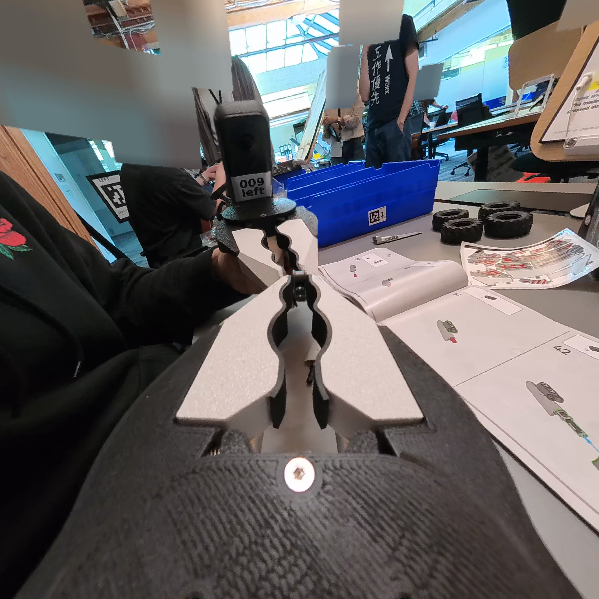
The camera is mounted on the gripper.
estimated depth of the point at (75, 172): 394.8 centimeters
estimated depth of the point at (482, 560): 4.0 centimeters
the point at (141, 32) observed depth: 361.3 centimeters
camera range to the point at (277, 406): 7.4 centimeters
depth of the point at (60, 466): 17.4 centimeters
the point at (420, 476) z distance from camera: 4.9 centimeters
